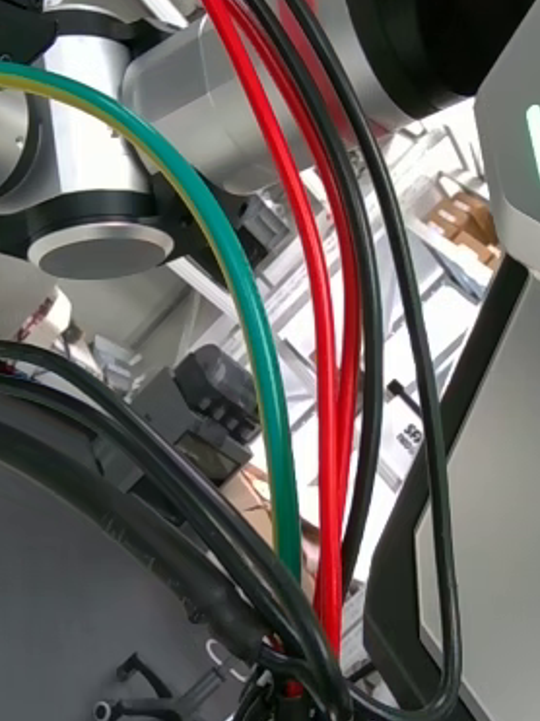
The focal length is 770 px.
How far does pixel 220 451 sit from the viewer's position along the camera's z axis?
2835 millimetres

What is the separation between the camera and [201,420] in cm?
276.7

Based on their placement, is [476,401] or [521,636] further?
[476,401]

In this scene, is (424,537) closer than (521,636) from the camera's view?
No

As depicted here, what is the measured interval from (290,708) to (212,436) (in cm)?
273.4

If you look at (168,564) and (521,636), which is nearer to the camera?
(168,564)

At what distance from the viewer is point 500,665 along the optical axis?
165 mm

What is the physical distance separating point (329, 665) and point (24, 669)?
179.7 cm

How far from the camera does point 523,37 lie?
0.646 ft

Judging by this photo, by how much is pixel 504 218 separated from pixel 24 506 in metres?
2.26

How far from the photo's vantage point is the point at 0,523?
6.867ft

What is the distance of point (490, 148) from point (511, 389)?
62 mm

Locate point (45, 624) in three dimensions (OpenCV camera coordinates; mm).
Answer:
(-553, 655, 1871)

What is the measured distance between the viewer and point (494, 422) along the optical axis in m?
0.18

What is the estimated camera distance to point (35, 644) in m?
1.77

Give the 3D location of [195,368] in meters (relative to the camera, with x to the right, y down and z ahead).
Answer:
(-0.270, 0.034, 2.839)

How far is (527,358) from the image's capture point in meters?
0.17

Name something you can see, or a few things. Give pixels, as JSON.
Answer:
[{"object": "wires", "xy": [325, 298]}]
